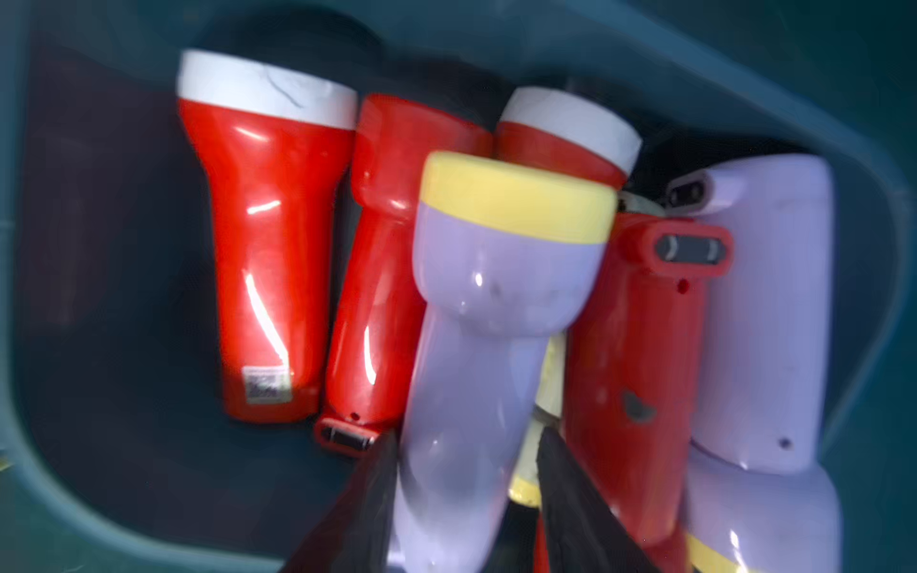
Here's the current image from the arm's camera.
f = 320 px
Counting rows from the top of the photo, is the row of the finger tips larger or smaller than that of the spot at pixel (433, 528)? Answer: smaller
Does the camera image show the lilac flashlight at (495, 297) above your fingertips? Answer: yes
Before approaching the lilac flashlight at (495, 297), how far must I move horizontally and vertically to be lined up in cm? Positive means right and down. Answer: +0.8, -5.1
